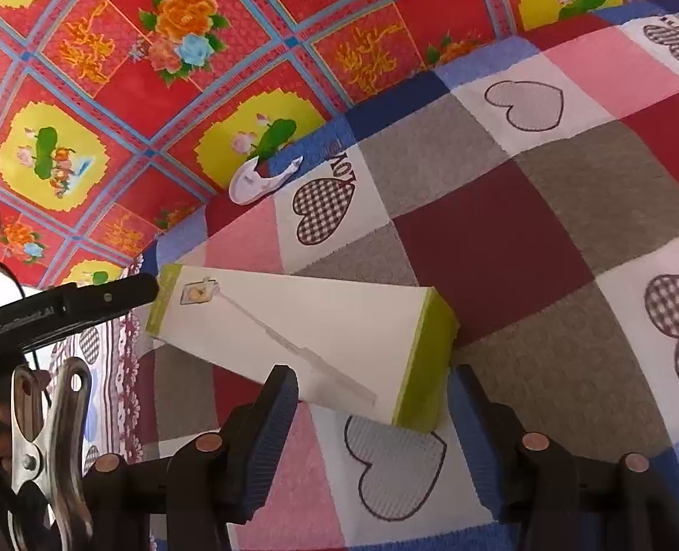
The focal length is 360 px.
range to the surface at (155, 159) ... 0.268 m
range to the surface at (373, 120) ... 0.239 m
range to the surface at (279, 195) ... 0.259 m
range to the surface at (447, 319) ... 0.135 m
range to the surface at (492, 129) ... 0.184 m
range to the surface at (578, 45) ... 0.171 m
